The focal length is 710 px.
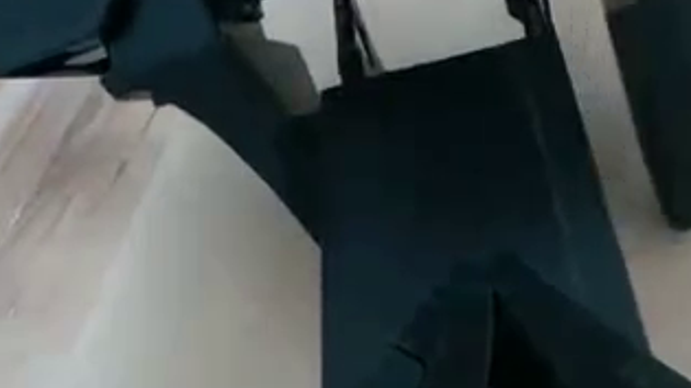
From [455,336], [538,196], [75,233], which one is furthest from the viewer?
[75,233]

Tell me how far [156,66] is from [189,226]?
0.194ft

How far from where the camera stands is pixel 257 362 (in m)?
0.162

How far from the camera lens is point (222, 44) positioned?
0.448 ft

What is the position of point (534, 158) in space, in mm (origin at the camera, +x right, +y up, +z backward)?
(35, 6, -127)

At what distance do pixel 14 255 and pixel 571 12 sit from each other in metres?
0.167

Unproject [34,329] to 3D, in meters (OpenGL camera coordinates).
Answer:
(-0.077, -0.034, -0.188)

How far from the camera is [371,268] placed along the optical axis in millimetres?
127

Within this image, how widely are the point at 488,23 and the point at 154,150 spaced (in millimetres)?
102

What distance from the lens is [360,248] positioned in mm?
130

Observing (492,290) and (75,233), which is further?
(75,233)

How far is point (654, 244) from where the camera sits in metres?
0.140

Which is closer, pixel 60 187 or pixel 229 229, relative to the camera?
pixel 229 229

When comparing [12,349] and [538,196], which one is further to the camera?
[12,349]

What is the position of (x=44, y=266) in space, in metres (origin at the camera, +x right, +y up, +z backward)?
(-0.079, -0.019, -0.198)

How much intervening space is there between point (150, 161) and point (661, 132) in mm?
136

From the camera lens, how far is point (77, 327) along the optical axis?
0.602 feet

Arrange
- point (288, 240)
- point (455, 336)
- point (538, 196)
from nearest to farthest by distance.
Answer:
point (455, 336) < point (538, 196) < point (288, 240)

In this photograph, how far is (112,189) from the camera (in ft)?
0.671

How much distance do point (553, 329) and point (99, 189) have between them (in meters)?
0.159

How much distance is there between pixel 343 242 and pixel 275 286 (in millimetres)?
44

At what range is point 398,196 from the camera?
13.3 cm

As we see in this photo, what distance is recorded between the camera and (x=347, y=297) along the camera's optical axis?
0.415ft
